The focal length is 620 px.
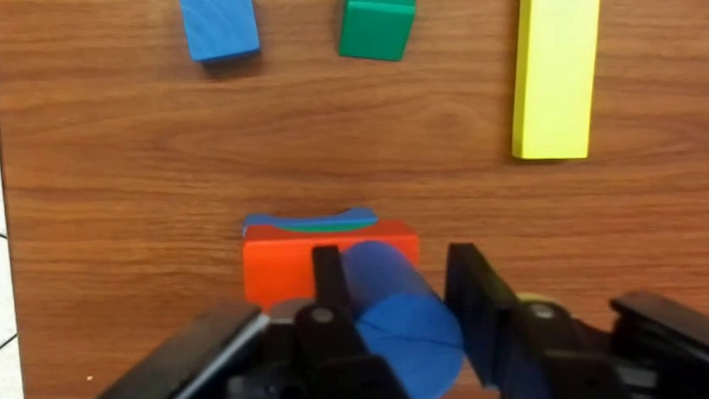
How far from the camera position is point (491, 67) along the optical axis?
288 mm

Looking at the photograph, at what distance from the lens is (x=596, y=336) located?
0.134 meters

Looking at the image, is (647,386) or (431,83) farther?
(431,83)

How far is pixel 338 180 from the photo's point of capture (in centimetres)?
29.1

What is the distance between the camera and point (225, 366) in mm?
106

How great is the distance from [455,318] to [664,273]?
19.4 centimetres

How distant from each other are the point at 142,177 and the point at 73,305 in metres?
0.073

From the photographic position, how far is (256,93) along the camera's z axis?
28.1 centimetres

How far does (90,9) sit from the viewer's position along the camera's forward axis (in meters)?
0.269

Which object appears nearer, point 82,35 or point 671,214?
point 82,35

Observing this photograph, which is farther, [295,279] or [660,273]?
[660,273]

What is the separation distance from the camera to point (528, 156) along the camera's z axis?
0.924 feet

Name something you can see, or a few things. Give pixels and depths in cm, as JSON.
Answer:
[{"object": "rod", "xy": [413, 341], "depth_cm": 15.1}]

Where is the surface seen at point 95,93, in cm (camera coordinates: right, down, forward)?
(-11.8, -4.9, 27.5)

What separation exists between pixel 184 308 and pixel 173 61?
0.386 ft

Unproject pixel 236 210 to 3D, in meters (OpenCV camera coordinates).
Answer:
(-0.056, 0.005, 0.289)

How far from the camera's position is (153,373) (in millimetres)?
102

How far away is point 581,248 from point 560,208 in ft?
0.075
